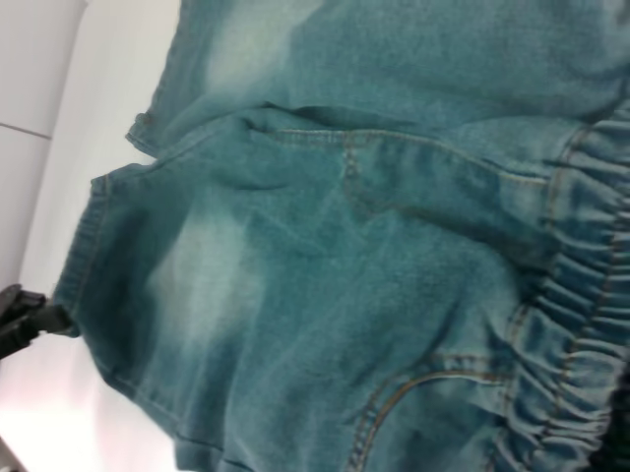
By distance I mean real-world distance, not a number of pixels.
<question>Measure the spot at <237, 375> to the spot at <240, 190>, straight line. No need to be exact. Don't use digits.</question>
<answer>twelve centimetres</answer>
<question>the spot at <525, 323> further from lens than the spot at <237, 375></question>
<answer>no</answer>
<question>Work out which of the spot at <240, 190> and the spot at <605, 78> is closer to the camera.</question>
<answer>the spot at <605, 78></answer>
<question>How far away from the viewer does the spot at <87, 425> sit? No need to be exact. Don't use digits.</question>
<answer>fifty-six centimetres</answer>
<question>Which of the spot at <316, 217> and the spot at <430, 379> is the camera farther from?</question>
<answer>the spot at <316, 217></answer>
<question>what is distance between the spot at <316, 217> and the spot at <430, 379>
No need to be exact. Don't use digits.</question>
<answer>twelve centimetres</answer>
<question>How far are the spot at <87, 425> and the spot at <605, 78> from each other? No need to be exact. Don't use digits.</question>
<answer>fifty-two centimetres</answer>
